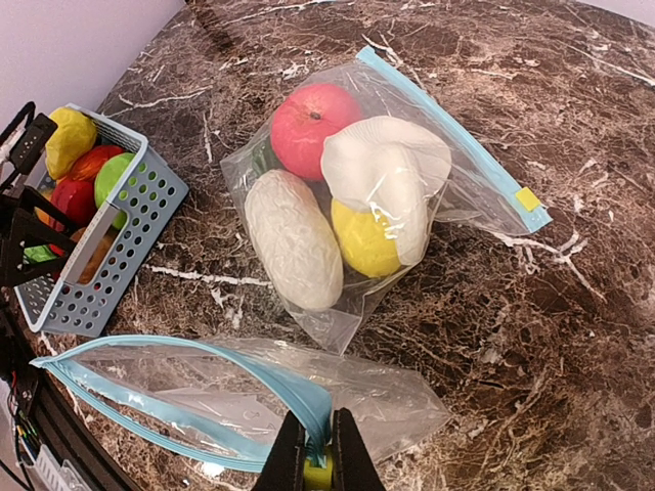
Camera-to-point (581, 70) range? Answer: 26 centimetres
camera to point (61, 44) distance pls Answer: 44 centimetres
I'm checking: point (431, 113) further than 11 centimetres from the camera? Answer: yes
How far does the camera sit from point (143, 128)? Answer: 43 centimetres
